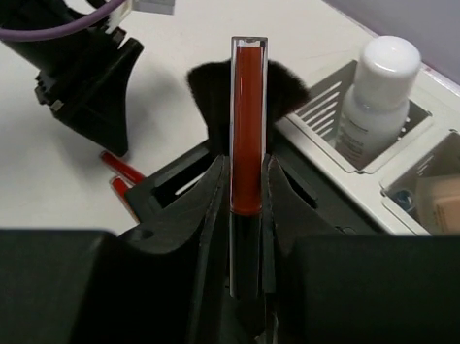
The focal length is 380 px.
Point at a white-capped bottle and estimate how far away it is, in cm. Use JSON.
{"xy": [375, 108], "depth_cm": 24.2}
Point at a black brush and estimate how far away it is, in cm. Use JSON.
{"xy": [209, 79], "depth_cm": 23.4}
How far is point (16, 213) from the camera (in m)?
0.378
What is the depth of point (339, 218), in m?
0.225
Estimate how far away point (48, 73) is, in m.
0.329
